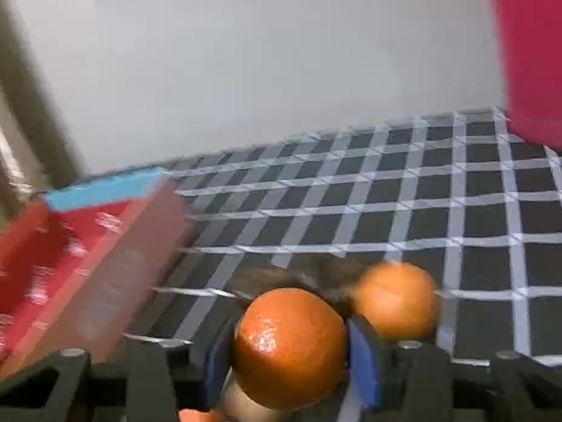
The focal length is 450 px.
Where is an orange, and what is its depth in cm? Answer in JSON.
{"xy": [292, 341], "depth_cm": 11.0}
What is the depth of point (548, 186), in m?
0.28
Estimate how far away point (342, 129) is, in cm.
46.7
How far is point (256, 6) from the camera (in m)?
0.45
